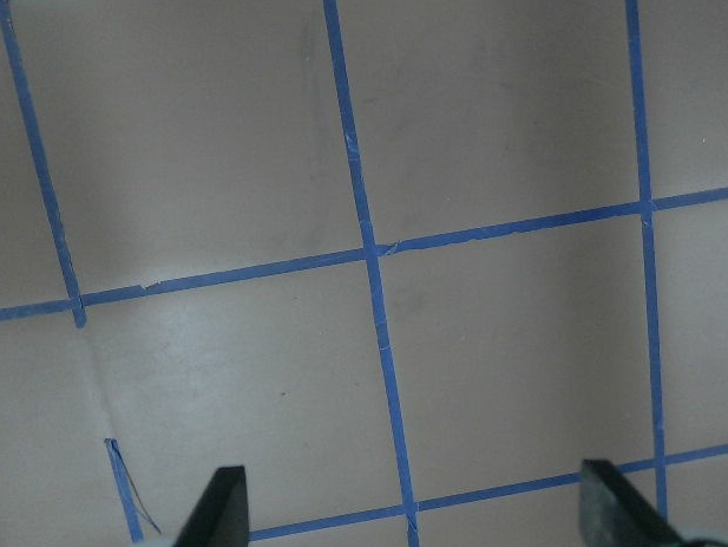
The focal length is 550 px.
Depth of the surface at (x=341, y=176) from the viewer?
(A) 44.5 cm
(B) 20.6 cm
(A)
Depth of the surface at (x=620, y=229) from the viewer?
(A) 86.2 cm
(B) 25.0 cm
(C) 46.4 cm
(C)
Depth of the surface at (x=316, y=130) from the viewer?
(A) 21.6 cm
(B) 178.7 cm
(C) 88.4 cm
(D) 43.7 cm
(D)
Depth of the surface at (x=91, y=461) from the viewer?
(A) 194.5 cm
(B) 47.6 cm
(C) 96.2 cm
(B)
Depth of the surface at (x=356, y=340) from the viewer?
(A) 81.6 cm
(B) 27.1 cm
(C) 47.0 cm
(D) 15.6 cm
(C)
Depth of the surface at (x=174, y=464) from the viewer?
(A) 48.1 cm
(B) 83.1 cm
(A)
